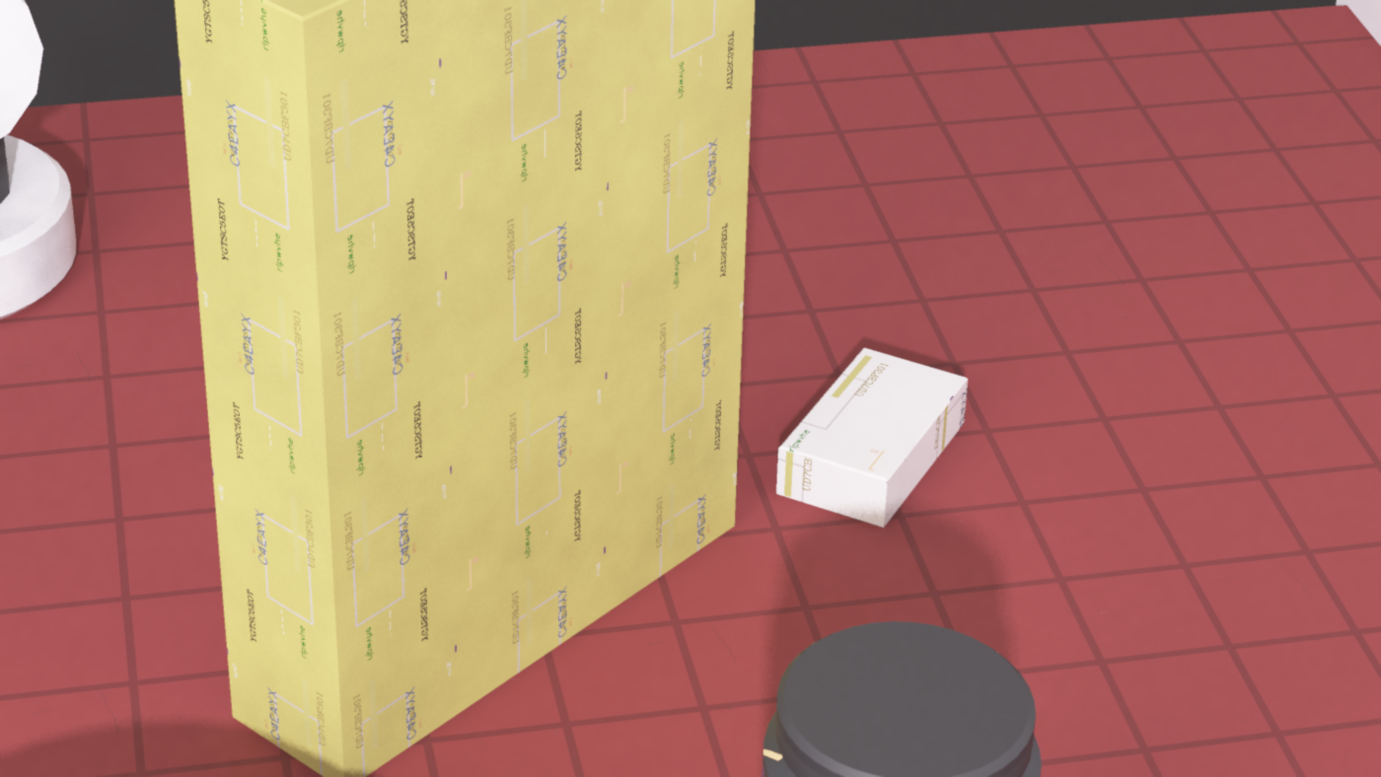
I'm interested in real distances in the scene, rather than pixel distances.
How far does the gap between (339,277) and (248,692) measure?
0.185m

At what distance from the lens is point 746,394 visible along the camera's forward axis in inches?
47.16

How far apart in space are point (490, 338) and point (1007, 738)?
0.757ft

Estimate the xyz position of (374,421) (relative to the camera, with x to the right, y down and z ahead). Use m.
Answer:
(-0.097, 0.010, 0.937)

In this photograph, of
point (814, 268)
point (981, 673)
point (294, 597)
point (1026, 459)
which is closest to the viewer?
point (981, 673)

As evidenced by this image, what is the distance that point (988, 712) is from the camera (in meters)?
0.838

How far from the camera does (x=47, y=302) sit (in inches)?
48.87

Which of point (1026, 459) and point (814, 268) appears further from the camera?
point (814, 268)

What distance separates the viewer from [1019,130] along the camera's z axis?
1.377 metres

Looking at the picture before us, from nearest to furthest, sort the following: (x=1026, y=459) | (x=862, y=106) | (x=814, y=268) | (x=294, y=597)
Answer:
1. (x=294, y=597)
2. (x=1026, y=459)
3. (x=814, y=268)
4. (x=862, y=106)

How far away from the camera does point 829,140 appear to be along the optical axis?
4.480ft

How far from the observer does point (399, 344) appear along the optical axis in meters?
0.931

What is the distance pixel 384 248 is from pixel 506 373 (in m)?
0.087

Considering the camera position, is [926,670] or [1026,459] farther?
[1026,459]

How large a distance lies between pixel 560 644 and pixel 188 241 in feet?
1.019

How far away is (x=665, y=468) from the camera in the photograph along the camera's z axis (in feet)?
3.524

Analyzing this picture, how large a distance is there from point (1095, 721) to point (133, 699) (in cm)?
32.7

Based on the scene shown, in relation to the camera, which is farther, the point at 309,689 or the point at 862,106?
the point at 862,106

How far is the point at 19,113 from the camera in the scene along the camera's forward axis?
3.902 ft

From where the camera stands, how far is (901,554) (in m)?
1.115

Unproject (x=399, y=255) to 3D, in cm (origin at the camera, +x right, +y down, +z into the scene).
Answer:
(-8.7, -4.0, 91.4)

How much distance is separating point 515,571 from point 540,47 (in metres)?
0.194

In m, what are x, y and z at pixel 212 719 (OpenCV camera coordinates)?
(-0.161, 0.112, 1.031)
